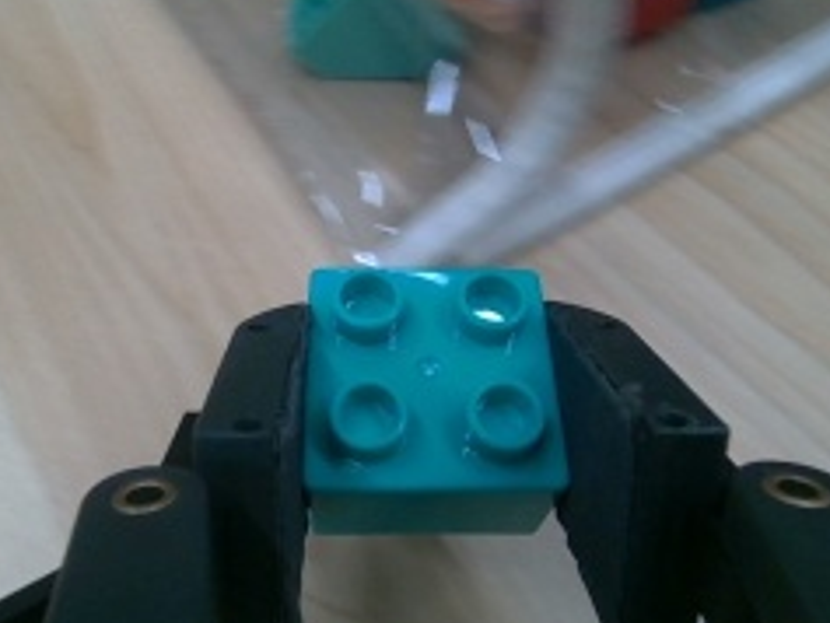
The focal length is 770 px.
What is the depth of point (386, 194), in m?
0.170
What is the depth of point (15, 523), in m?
0.130
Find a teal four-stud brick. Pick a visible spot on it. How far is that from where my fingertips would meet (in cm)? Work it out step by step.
Where the fingertips would meet: at (423, 356), depth ~ 11.2 cm
Teal four-stud brick: at (432, 449), depth ~ 8.8 cm
Ahead = object depth - fingertip depth = 8.8 - 11.2 = -2.4 cm
Right of the fingertips ~ -0.1 cm
Down from the fingertips ~ 0.9 cm
Straight-line distance = sqrt(ahead**2 + right**2 + down**2) = sqrt((-2.4)**2 + (-0.1)**2 + 0.9**2) = 2.6 cm
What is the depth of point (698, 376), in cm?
14.7
